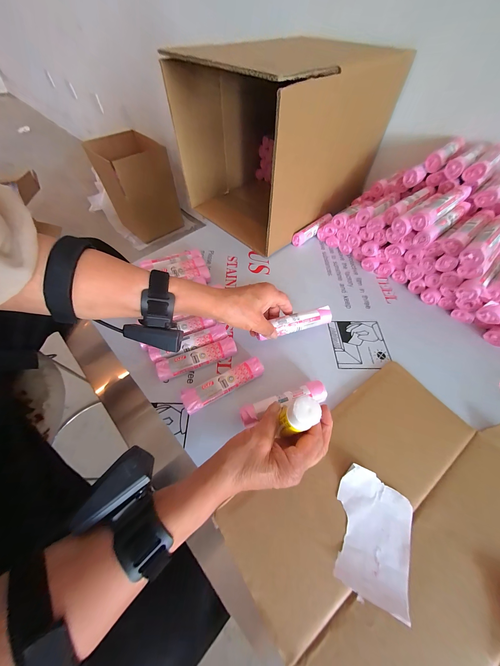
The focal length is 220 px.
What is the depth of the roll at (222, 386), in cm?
32.0
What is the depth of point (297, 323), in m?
0.334
